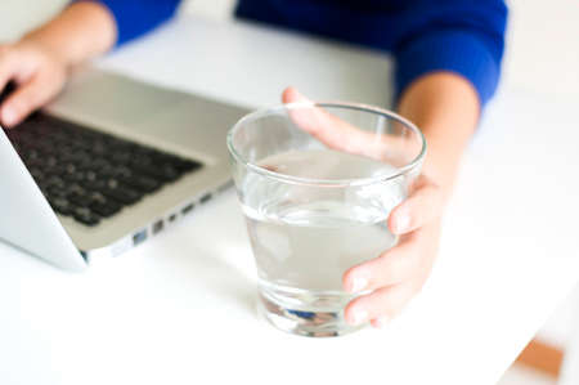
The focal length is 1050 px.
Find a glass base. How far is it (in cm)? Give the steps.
Location: (304, 318)
Edges: (259, 307), (362, 327)
Size in pixels = √((362 - 259)² + (327 - 307)²) = 105 px
Physical size ≈ 4.6 cm
Distance = focal length · physical size / size in pixels = 1050 · 4.6 / 105 = 46.0 cm
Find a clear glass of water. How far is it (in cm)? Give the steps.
Location: (318, 201)
Edges: (292, 332), (341, 103)
Size in pixels = √((341 - 292)² + (332 - 103)²) = 234 px
Physical size ≈ 10.1 cm
Distance = focal length · physical size / size in pixels = 1050 · 10.1 / 234 = 45.3 cm
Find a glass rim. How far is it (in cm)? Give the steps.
Location: (314, 179)
Edges: (227, 140), (425, 148)
Size in pixels = √((425 - 227)² + (148 - 140)²) = 198 px
Physical size ≈ 8.4 cm
Distance = focal length · physical size / size in pixels = 1050 · 8.4 / 198 = 44.5 cm
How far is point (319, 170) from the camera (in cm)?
48.4
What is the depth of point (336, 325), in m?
0.46
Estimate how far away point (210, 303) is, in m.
0.48
